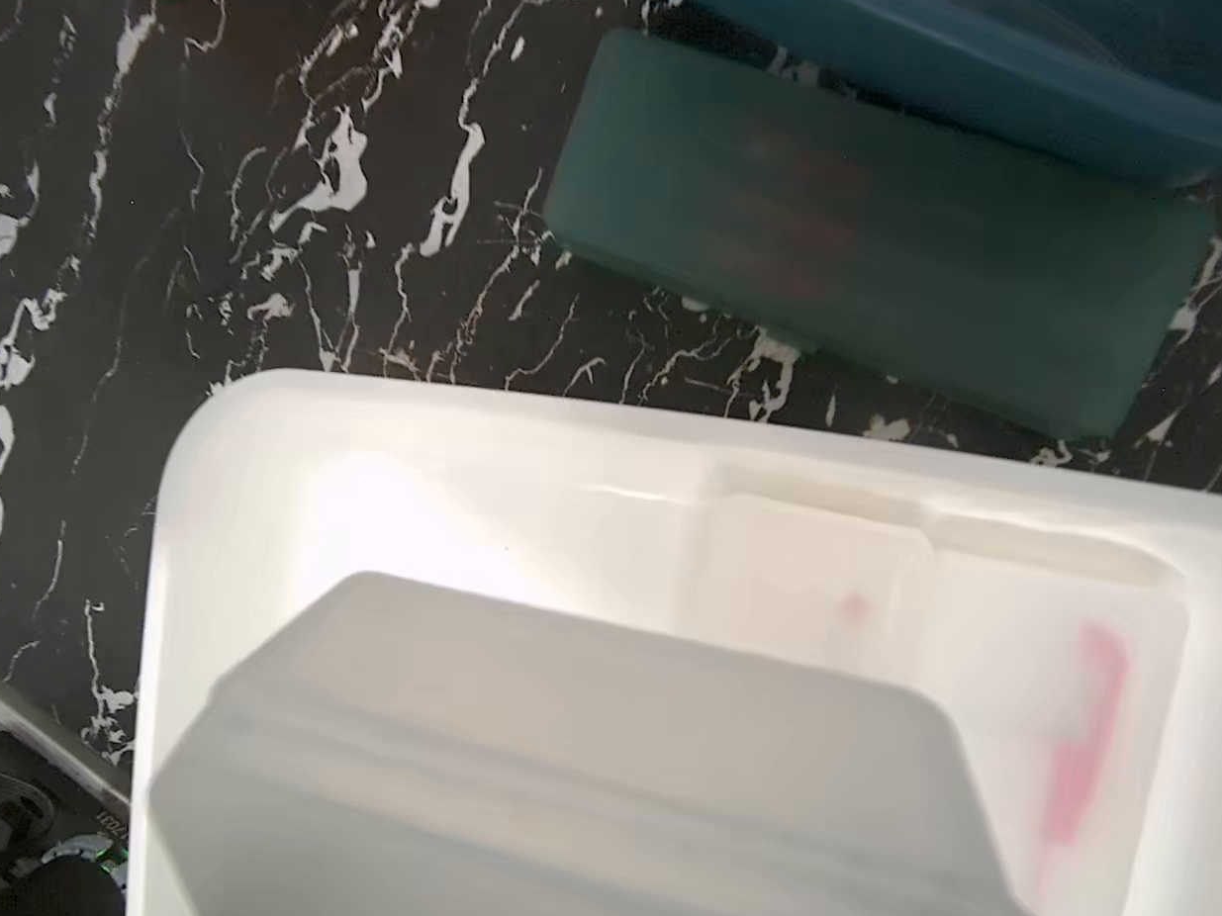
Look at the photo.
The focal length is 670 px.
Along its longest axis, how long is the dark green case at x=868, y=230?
7.6 inches
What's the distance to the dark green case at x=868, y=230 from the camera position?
8.3 inches
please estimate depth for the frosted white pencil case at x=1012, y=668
8.3 inches
